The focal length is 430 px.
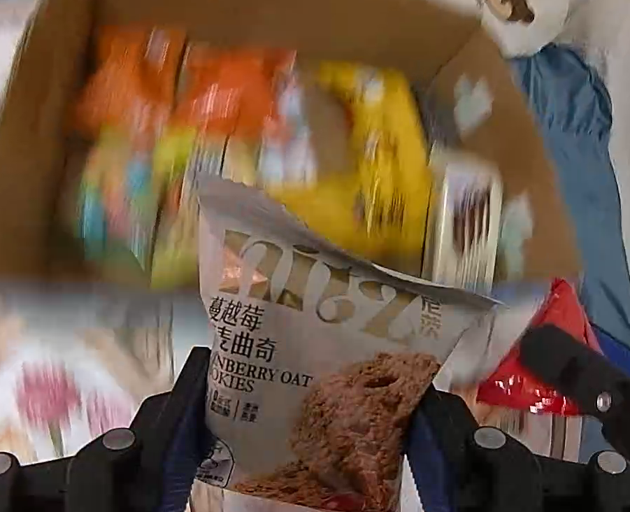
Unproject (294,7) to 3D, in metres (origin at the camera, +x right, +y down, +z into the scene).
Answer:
(-0.015, -0.196, 0.297)

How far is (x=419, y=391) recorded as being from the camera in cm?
9.8

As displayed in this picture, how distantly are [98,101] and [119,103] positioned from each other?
0.015 meters

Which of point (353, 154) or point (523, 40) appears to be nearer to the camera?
point (353, 154)

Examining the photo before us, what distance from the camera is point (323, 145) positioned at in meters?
0.339

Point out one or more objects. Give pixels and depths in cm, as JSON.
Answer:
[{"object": "silver cookie packet", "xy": [319, 370], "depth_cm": 9.6}, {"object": "cardboard box", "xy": [32, 104], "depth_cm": 18.4}]

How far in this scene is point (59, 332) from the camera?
0.242 meters

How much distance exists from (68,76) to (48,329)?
0.554ft

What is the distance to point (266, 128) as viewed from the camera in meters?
0.295

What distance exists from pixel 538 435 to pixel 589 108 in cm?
105.5

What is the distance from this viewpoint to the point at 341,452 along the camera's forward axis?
96 mm

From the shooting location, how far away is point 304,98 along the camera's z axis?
0.347 metres

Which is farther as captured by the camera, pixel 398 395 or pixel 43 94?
pixel 43 94

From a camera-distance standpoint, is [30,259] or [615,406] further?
[30,259]

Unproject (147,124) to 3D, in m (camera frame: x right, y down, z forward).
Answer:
(-0.112, -0.088, 0.263)

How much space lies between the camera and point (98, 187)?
0.227 m

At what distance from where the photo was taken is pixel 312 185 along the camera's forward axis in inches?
11.68

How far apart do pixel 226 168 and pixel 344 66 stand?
0.181m
